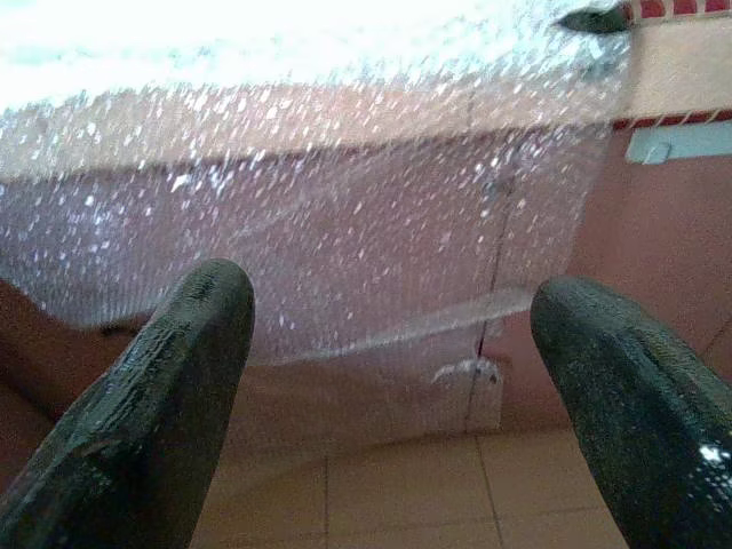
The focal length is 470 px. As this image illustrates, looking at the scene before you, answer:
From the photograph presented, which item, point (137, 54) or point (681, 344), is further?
point (137, 54)

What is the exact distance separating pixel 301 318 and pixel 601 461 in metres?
0.383

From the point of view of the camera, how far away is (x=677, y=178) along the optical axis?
420mm

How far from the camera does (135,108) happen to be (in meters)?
0.275

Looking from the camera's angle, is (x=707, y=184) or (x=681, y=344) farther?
(x=707, y=184)

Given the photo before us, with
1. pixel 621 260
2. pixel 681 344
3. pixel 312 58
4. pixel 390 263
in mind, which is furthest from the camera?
pixel 621 260

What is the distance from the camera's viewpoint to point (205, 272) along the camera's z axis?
9.2 cm

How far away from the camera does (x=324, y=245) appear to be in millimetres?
372

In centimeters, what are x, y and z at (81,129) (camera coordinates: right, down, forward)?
(-17.6, -9.0, 28.4)

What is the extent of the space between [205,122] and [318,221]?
107mm

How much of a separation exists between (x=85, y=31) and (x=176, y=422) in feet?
1.085

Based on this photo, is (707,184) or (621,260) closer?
(707,184)

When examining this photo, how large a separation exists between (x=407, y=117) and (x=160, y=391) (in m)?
0.254

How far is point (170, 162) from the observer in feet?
1.005

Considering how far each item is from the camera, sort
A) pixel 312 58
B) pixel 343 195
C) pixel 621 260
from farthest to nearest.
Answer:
pixel 621 260
pixel 343 195
pixel 312 58

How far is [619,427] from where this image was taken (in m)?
0.072

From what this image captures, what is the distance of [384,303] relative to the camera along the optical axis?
0.434m

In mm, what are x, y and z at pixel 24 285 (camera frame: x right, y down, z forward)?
(-294, 9, 396)

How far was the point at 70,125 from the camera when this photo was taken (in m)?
0.282

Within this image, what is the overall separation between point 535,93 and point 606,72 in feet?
0.145

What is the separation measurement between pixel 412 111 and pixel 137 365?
0.251 m

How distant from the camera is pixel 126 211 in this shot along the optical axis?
34.0 cm

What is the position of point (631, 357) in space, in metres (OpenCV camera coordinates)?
(0.040, 0.013, 0.070)
